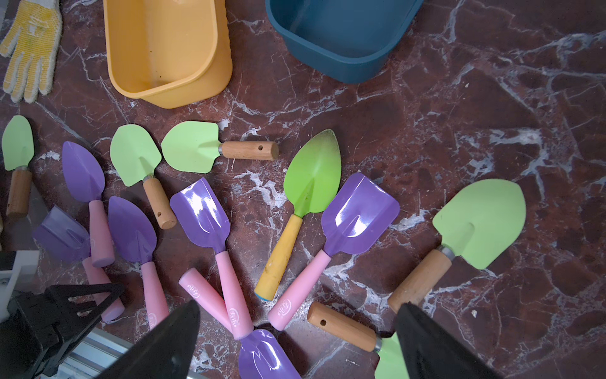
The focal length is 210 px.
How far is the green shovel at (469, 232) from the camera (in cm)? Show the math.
Real size ≈ 19.4 cm
Endpoints: (390, 306), (519, 186)
Size in the image = √((519 − 390)² + (306 − 186)²) = 176 px
Depth = focal length × real size / size in the image = 210 × 19.4 / 176 = 23.1 cm
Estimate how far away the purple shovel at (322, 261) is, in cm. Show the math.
Real size ≈ 19.8 cm
Endpoints: (273, 325), (379, 188)
Size in the image = √((379 − 273)² + (325 − 188)²) = 173 px
Depth = focal length × real size / size in the image = 210 × 19.8 / 173 = 24.0 cm
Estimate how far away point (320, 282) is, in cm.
27.9
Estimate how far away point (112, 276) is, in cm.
34.2
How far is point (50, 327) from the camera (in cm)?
23.8
